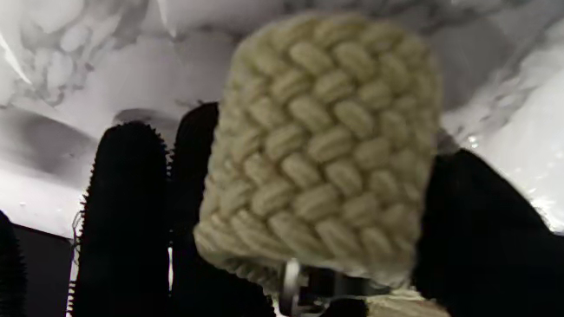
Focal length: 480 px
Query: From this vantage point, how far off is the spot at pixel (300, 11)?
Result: 8.7 cm
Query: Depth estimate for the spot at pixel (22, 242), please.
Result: 15.9 cm
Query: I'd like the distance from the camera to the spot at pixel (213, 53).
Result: 9.4 cm
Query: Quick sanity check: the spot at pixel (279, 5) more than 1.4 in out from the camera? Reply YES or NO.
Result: YES
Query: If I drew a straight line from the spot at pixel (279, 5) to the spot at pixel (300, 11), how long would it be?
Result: 0.4 cm
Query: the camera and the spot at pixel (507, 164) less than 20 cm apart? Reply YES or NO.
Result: YES
